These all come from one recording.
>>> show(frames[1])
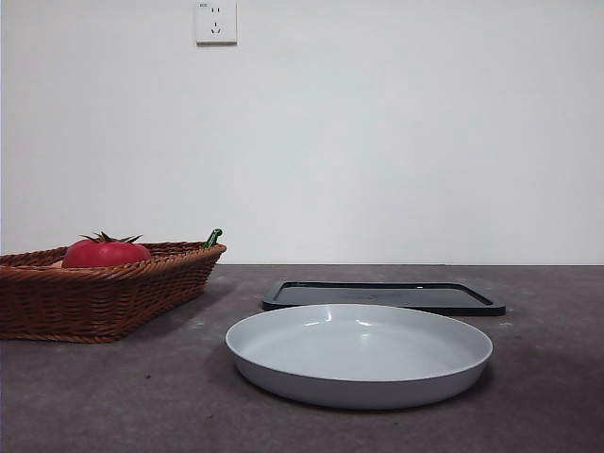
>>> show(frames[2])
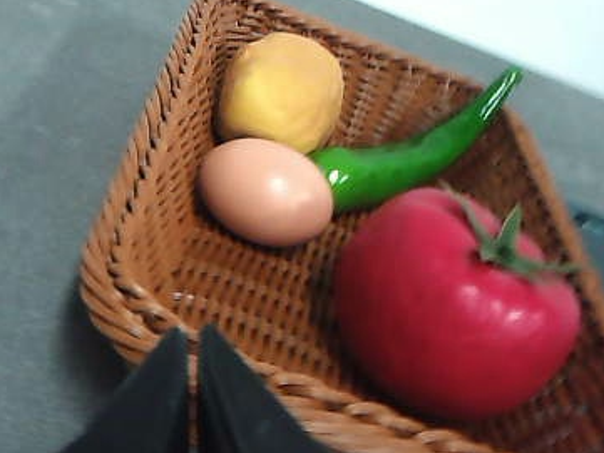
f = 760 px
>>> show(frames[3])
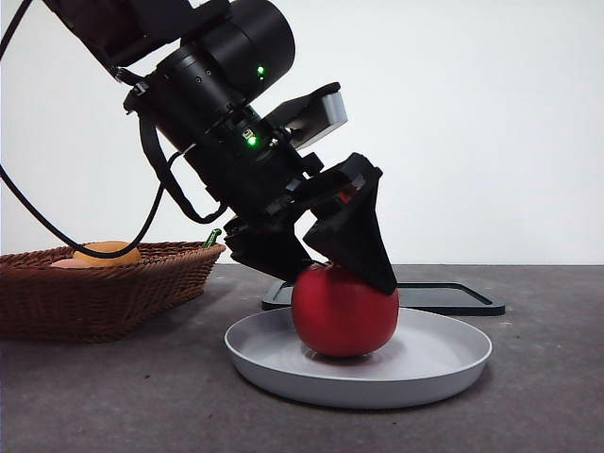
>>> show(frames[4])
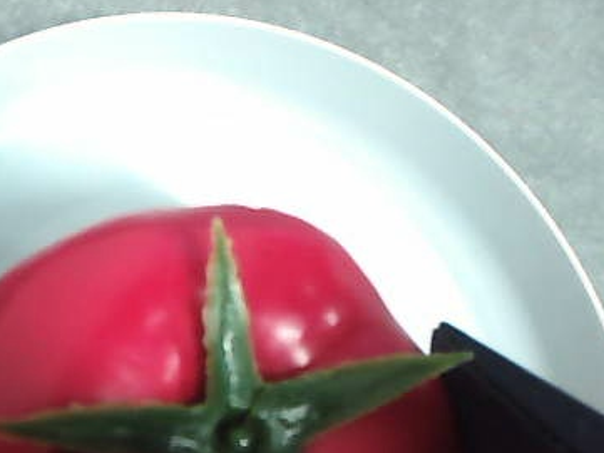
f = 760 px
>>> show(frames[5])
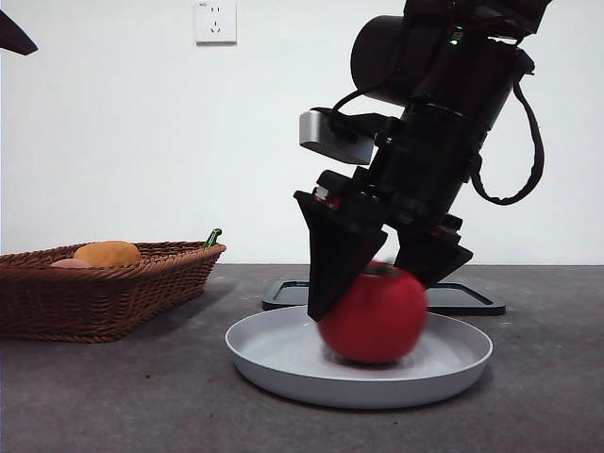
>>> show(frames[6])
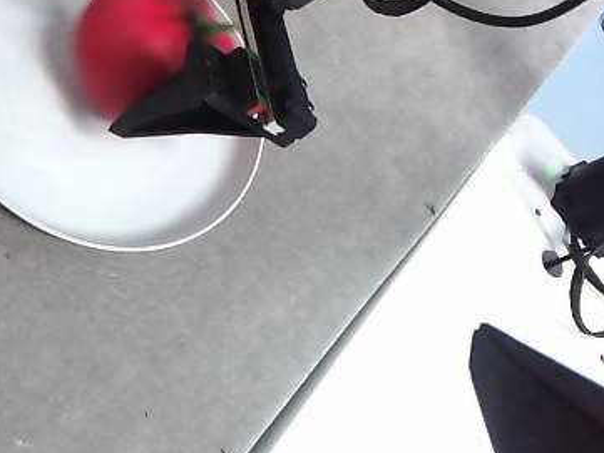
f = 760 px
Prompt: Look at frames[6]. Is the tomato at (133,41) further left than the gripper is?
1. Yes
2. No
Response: 1

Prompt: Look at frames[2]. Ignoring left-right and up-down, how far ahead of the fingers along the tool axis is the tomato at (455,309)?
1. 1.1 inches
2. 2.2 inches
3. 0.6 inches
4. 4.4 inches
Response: 4

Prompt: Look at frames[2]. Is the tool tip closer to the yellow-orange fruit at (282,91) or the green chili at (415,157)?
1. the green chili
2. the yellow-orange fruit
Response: 2

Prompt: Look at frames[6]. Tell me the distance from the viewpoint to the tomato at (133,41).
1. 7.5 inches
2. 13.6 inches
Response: 2

